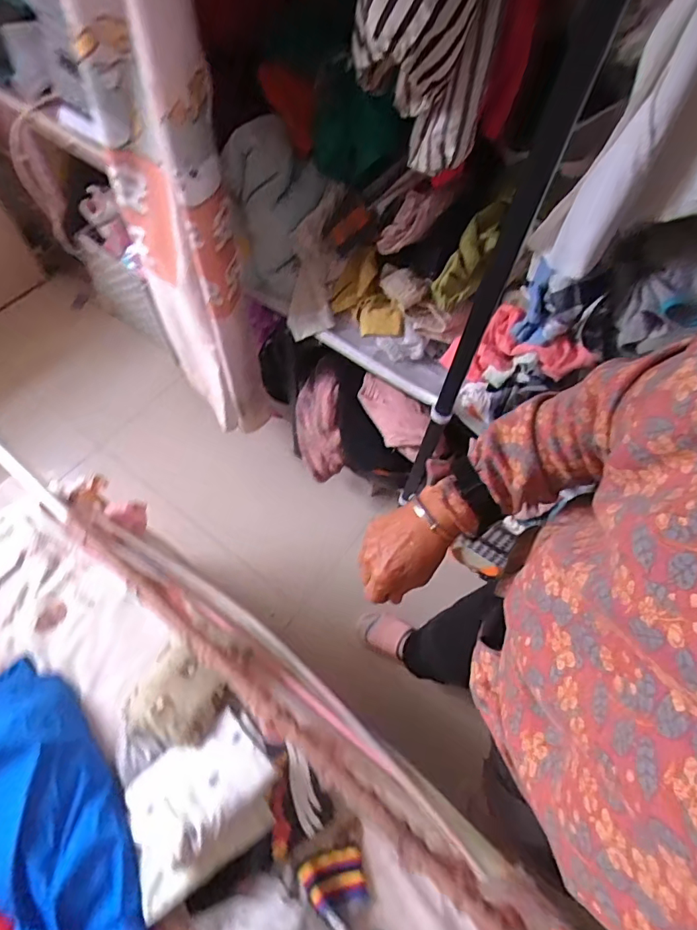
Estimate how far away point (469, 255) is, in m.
0.852
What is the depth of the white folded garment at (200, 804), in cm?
64.4
